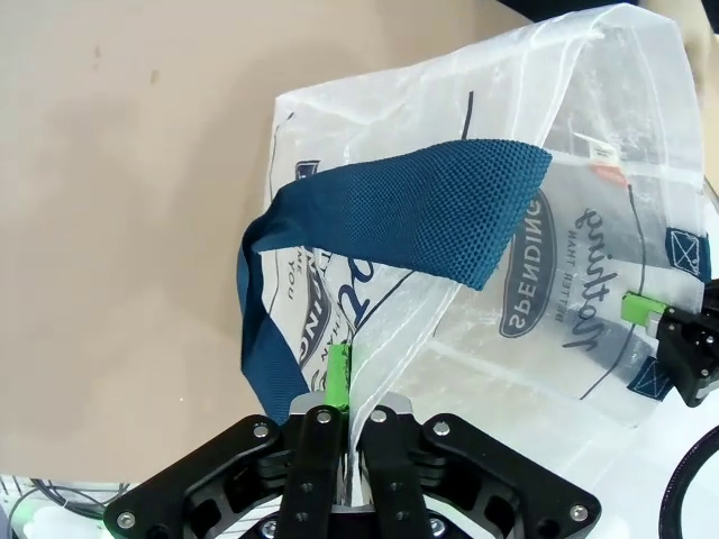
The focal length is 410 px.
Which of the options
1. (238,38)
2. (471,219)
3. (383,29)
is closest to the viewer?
(471,219)

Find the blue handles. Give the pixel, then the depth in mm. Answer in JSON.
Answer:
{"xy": [393, 215], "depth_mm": 117}

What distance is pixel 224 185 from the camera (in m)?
0.335

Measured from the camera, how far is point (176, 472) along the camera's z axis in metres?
0.084

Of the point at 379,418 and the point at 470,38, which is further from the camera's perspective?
the point at 470,38

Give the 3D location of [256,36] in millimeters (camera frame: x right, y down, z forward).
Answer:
(-90, -211, 309)

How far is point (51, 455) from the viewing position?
313 mm

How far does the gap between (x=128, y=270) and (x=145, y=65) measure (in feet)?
0.578

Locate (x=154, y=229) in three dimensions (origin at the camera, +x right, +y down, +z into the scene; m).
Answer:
(-0.175, -0.039, 0.318)

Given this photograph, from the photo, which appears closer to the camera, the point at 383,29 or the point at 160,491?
the point at 160,491

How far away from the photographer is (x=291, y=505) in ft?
0.242

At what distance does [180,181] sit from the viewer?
1.040ft

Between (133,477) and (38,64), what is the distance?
1.389 feet

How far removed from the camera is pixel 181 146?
310mm

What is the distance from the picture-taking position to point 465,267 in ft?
0.329

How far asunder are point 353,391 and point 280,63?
1.024ft

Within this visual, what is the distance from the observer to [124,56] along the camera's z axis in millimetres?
265

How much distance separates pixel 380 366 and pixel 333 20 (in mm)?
344
